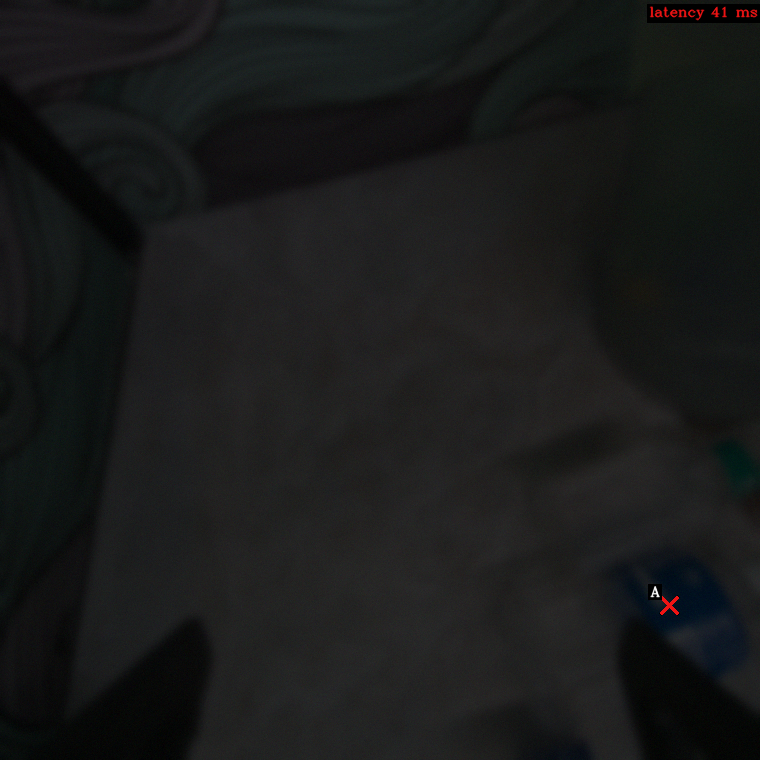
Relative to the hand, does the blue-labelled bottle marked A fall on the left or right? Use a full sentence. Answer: In the photo, the blue-labelled bottle marked A is found to the right of the gripper.
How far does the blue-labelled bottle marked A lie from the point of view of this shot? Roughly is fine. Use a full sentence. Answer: From the viewpoint of this photo, the blue-labelled bottle marked A is 0.23 m away.
